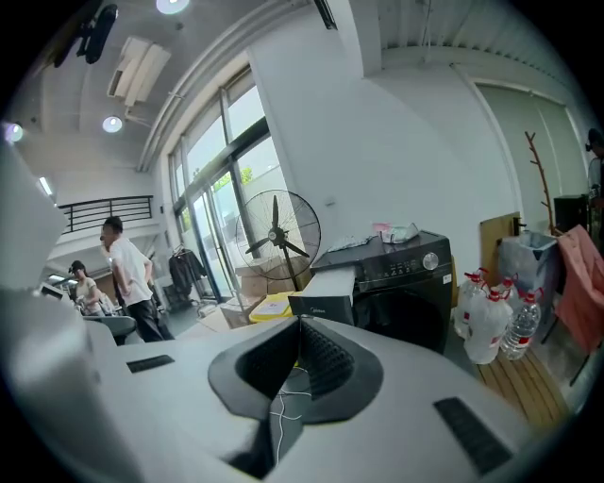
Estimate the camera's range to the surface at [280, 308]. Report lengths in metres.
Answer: Approximately 0.92 m.
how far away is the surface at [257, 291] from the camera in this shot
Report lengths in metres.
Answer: The camera is 1.57 m from the surface at [257, 291].
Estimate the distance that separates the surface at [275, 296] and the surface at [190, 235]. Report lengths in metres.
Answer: 3.10 m or so.
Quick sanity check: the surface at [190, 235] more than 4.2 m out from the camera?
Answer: no
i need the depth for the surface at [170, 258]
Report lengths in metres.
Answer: The camera is 2.51 m from the surface at [170, 258].
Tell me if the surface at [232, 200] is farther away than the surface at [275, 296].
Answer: yes
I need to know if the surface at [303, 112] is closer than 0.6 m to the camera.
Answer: no
